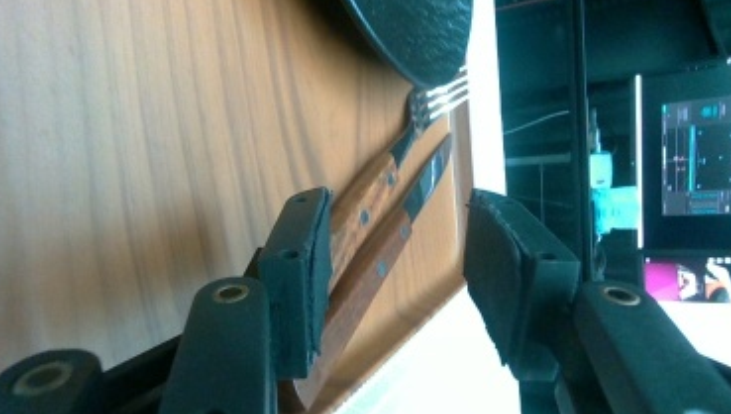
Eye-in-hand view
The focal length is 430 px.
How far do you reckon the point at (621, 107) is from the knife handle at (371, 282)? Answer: Just about 1875 mm.
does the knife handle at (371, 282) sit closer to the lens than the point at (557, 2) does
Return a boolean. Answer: True
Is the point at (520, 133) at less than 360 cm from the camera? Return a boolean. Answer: True
